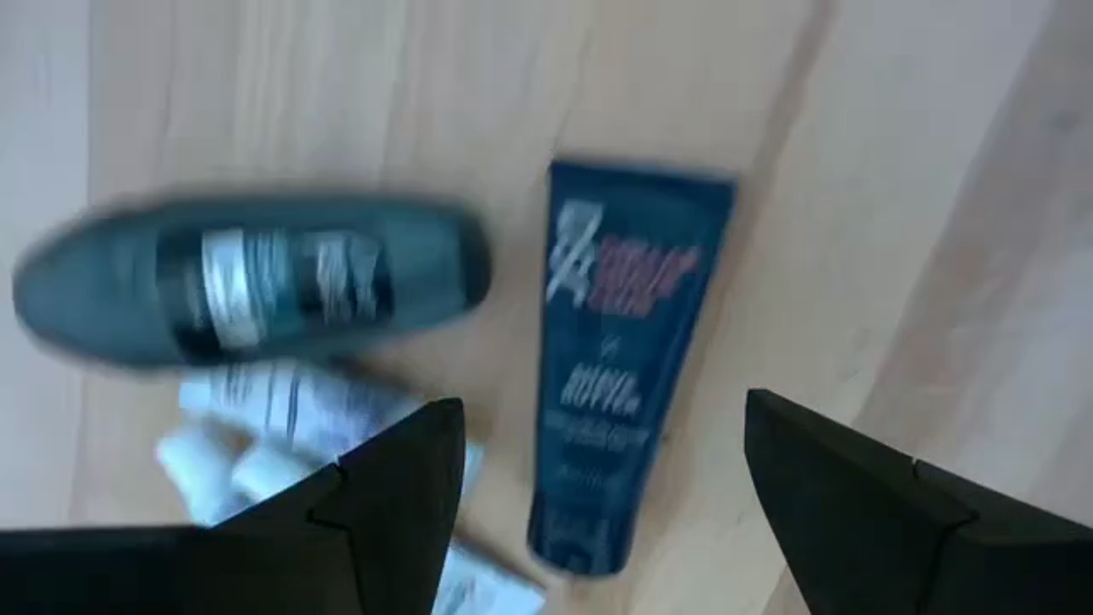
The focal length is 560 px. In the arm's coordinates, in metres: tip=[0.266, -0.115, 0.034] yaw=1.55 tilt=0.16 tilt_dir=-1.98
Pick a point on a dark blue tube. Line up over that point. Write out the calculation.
Dark blue tube: at (639, 219)
Where the gripper would land: (610, 355)
Gap right in the image ≈ 0.006 m
Gap up in the image ≈ 0.033 m
Image right, in the arm's axes = (cos(yaw), sin(yaw)) = (cos(1.55), sin(1.55)) = (0.021, 1.000)
Image up, in the arm's axes = (-sin(yaw), cos(yaw)) = (-1.000, 0.021)
Move = gap right * image right + gap up * image up = 0.006 * (0.021, 1.000) + 0.033 * (-1.000, 0.021) = (-0.033, 0.007) m
New position = tip + move = (0.266, -0.115) + (-0.033, 0.007) = (0.233, -0.108) m
Distance to move = sqrt((-0.033)^2 + 0.007^2) = 0.034 m
Lined up already (within 0.02 m)? 0.034 >= 0.02, so no
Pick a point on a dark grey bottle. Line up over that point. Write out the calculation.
Dark grey bottle: at (198, 281)
Where the gripper would land: (610, 355)
Gap right in the image ≈ -0.097 m
Gap up in the image ≈ 0.020 m
Image right, in the arm's axes = (cos(yaw), sin(yaw)) = (cos(1.55), sin(1.55)) = (0.021, 1.000)
Image up, in the arm's axes = (-sin(yaw), cos(yaw)) = (-1.000, 0.021)
Move = gap right * image right + gap up * image up = -0.097 * (0.021, 1.000) + 0.020 * (-1.000, 0.021) = (-0.022, -0.097) m
New position = tip + move = (0.266, -0.115) + (-0.022, -0.097) = (0.244, -0.212) m
Distance to move = sqrt((-0.022)^2 + (-0.097)^2) = 0.099 m
Lined up already (within 0.02 m)? 0.099 >= 0.02, so no
